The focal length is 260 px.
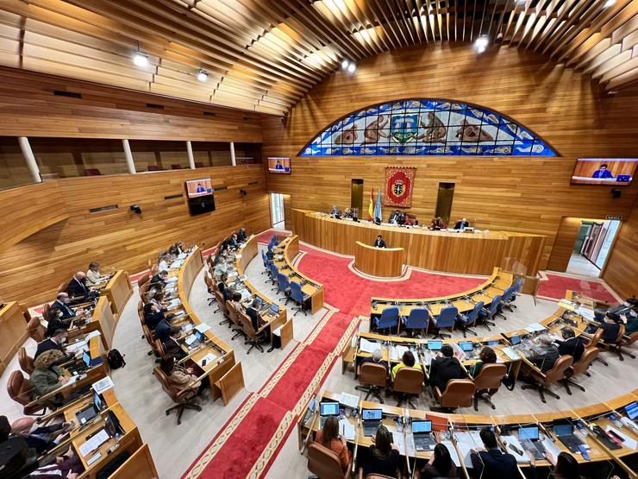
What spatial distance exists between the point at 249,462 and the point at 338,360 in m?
2.34

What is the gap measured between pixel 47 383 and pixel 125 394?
45.8 inches

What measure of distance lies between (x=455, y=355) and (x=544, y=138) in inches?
353

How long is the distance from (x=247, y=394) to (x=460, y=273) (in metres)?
8.17

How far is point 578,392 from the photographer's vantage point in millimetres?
4676

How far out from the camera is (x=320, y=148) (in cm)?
1311

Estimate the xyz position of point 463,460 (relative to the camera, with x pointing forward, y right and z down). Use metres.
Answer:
(2.88, 1.62, 2.47)

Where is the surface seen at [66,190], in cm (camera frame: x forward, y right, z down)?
(757, -744, -145)

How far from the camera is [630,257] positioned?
7.81m

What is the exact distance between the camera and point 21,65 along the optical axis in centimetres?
572

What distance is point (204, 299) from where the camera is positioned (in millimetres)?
7906

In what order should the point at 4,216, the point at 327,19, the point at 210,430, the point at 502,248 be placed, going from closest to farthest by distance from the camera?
the point at 210,430 < the point at 4,216 < the point at 327,19 < the point at 502,248

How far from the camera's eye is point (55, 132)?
7.18 meters

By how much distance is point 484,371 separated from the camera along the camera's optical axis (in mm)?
4020

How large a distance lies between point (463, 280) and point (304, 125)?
10142 millimetres

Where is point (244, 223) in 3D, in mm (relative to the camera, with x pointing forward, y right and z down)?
(14258, -4142, -910)

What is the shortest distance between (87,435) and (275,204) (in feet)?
47.3

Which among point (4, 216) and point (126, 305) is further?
point (126, 305)

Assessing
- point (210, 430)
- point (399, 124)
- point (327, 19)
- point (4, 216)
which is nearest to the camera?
point (210, 430)

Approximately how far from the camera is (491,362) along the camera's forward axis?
13.5 ft

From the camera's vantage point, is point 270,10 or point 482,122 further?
point 482,122

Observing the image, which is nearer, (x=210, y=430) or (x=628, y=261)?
(x=210, y=430)

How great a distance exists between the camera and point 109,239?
8773mm
